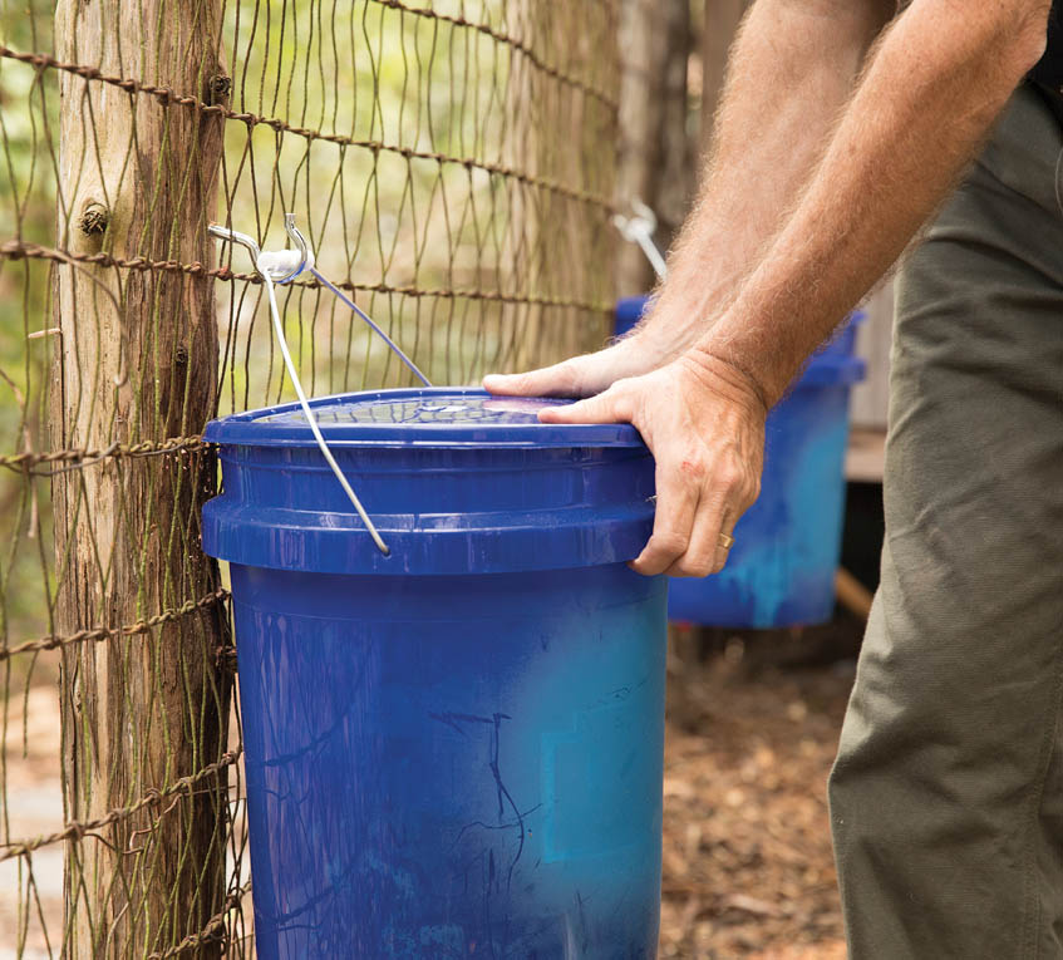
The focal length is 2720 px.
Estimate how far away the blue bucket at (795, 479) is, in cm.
311.1
